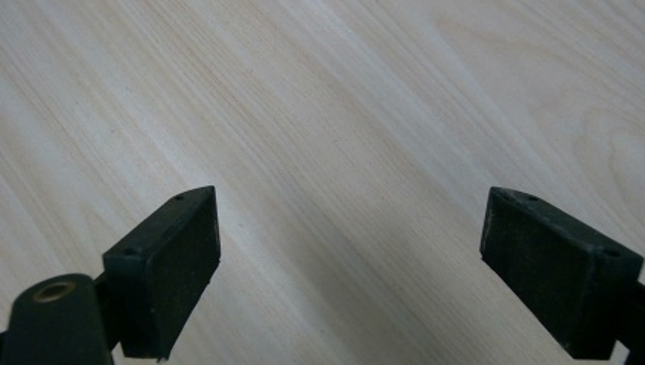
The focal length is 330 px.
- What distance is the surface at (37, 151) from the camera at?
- 152 mm
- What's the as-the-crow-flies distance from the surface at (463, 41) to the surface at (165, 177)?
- 145 mm
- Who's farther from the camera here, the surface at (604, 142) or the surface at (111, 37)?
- the surface at (111, 37)
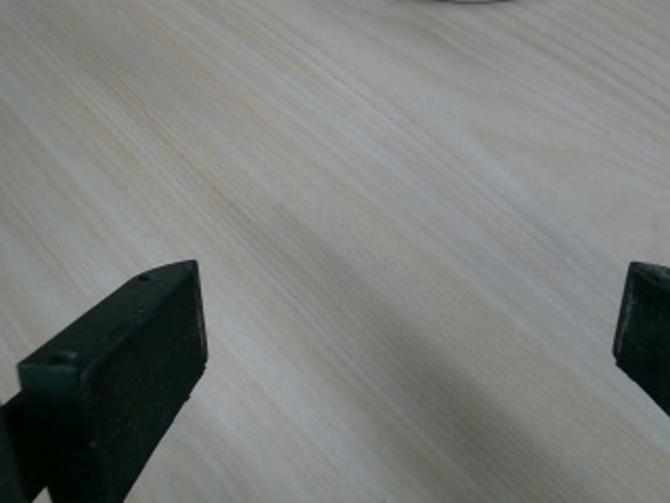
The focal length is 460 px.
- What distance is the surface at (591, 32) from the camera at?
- 192 mm
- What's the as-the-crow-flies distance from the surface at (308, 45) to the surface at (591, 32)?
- 128 mm
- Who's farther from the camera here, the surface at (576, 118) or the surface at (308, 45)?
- the surface at (308, 45)
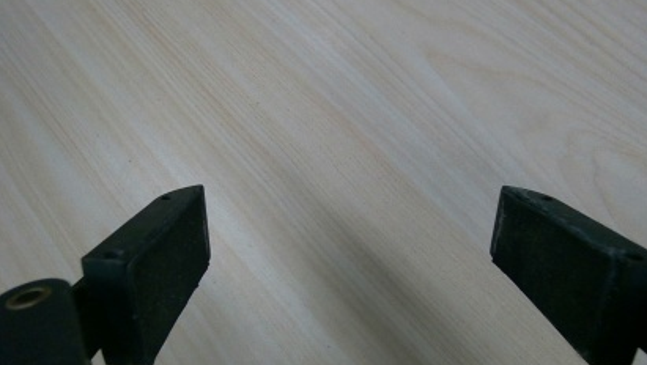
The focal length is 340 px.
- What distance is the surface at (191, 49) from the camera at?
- 178 mm
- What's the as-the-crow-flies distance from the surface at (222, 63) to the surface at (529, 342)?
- 188 mm
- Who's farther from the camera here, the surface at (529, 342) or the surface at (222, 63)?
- the surface at (222, 63)
